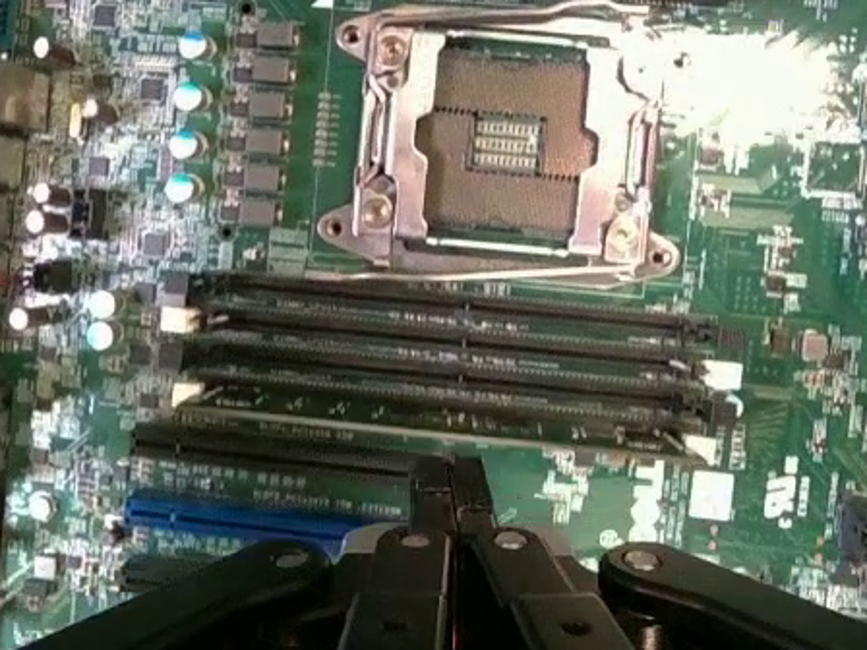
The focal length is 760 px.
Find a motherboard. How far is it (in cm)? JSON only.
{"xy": [819, 235], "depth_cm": 21.1}
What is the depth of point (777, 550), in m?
0.215
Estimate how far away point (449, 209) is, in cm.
21.7
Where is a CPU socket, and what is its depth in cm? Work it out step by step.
Location: (519, 157)
Edges: (360, 145), (657, 145)
Apparent span = 657 - 360 = 297 px
Real span ≈ 8.2 cm
Depth = focal length × real span / apparent span = 760 × 8.2 / 297 = 21.0 cm
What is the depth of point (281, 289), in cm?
21.9
